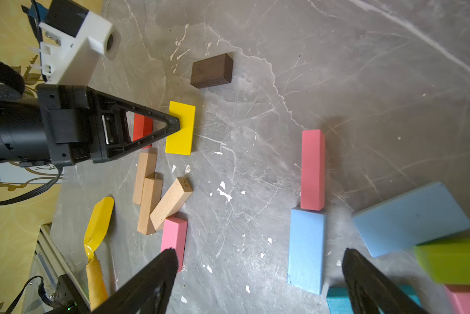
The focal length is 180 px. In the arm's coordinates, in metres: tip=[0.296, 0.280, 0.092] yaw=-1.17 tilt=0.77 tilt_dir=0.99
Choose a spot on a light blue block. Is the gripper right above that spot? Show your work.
Light blue block: pixel (306, 250)
Going straight down, the gripper lands at: (294, 231)
Offset right in the image: about 0.009 m
Offset up in the image: about -0.012 m
Image right, in the arm's axes = (cos(yaw), sin(yaw)) = (cos(-1.17), sin(-1.17)) = (0.390, -0.921)
Image up, in the arm's axes = (-sin(yaw), cos(yaw)) = (0.921, 0.390)
Move = offset right * image right + offset up * image up = 0.009 * (0.390, -0.921) + (-0.012) * (0.921, 0.390) = (-0.008, -0.013) m
Target = tip + move = (0.296, 0.280) + (-0.008, -0.013) = (0.288, 0.267) m
Distance to move = sqrt((-0.008)^2 + (-0.013)^2) = 0.015 m
Lined up (within 0.02 m)? 0.015 < 0.02, so yes
